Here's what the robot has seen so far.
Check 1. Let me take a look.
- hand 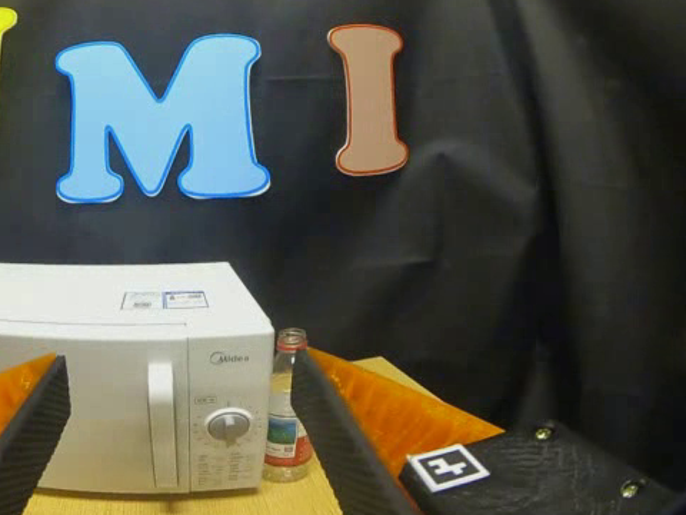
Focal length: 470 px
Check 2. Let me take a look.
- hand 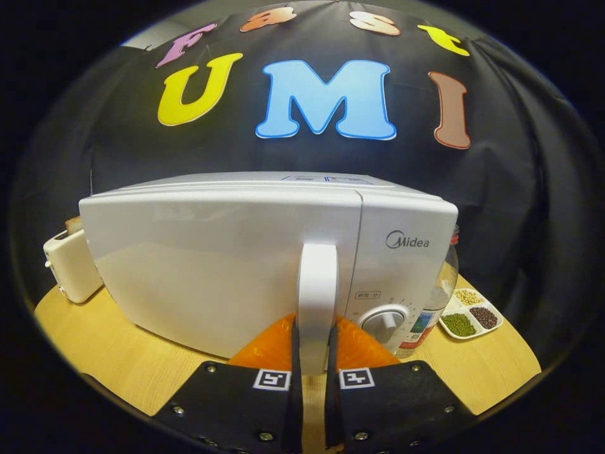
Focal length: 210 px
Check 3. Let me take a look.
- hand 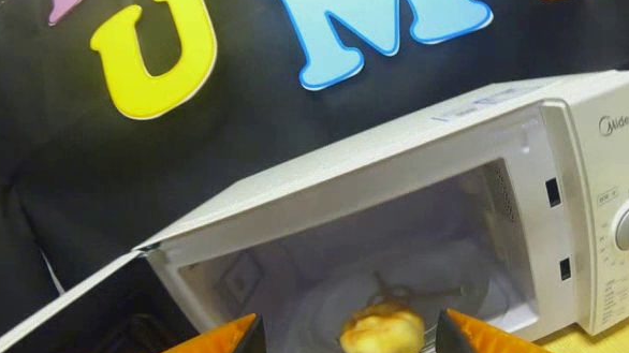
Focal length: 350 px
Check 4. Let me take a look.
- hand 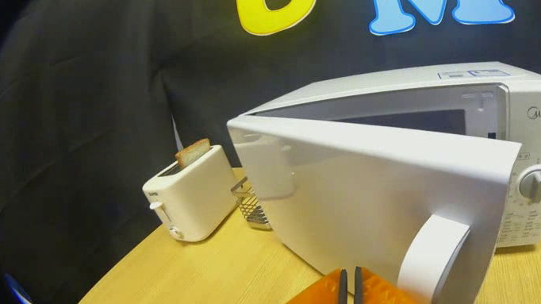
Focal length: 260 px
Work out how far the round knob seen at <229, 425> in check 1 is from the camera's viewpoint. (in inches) roughly 14.9 inches
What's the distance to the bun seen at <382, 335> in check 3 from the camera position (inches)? roughly 9.8 inches
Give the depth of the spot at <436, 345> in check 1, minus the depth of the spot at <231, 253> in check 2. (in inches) 28.9 inches
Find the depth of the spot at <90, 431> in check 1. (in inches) roughly 13.5 inches
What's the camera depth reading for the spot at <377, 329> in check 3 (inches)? roughly 9.9 inches
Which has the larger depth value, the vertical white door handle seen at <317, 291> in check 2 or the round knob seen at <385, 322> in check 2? the round knob
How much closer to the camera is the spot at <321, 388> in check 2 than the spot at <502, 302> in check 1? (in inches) 26.1 inches
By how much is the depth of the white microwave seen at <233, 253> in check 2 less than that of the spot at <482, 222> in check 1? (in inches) 27.1 inches
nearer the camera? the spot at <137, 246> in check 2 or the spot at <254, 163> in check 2 the spot at <137, 246> in check 2
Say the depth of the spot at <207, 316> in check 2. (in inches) roughly 5.9 inches
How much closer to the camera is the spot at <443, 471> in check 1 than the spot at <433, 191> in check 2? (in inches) 14.1 inches
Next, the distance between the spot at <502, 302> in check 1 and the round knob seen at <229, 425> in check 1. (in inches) roughly 23.4 inches
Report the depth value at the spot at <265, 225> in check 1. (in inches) roughly 29.4 inches
